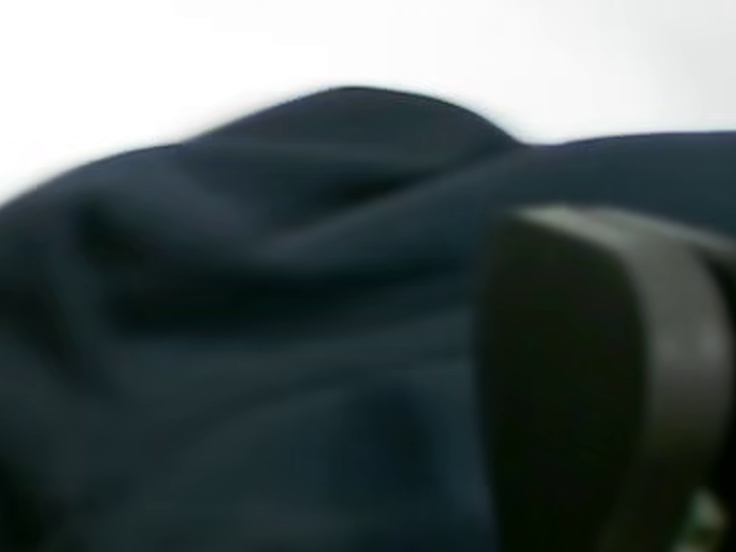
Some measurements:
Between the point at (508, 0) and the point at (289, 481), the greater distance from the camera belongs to the point at (508, 0).
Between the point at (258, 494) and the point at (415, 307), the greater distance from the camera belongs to the point at (415, 307).
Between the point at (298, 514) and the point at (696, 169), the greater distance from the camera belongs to the point at (696, 169).
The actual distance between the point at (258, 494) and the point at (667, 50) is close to 15 centimetres.
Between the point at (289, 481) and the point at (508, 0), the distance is 12 centimetres.
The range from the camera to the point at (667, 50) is 24 centimetres.
